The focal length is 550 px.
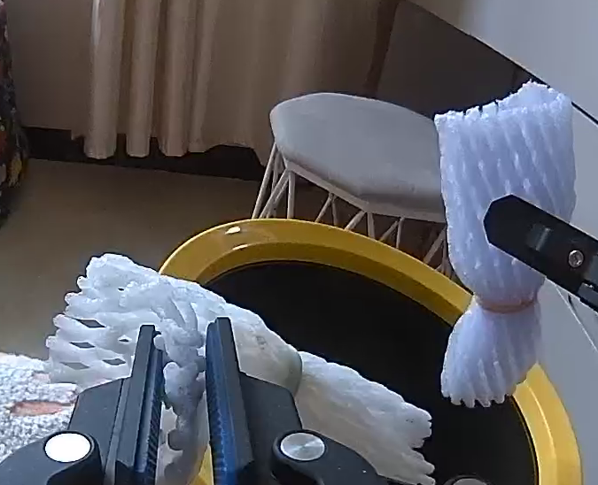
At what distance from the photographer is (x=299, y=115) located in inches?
32.38

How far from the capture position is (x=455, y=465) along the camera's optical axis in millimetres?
343

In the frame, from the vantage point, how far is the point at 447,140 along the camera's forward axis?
0.618ft

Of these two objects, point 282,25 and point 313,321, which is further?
point 282,25

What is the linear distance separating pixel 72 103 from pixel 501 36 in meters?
1.000

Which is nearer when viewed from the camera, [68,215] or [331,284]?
[331,284]

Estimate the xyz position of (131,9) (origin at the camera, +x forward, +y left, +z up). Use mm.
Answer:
(1048, 341, 500)

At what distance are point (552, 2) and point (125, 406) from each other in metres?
0.759

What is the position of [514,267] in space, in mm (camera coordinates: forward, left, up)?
(195, -82, -10)

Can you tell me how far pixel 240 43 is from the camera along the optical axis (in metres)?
1.205

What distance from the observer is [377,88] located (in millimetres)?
1367

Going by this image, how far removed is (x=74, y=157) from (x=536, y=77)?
44.72 inches

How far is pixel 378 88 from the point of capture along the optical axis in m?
1.364

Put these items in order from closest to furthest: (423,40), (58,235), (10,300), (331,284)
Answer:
(331,284), (10,300), (58,235), (423,40)

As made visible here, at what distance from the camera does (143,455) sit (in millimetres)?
79

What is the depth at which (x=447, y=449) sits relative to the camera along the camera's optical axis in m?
0.357

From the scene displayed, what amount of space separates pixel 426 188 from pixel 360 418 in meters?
0.599

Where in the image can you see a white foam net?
[126, 311]

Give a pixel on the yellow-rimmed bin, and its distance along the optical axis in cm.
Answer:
(547, 449), 29.6 cm
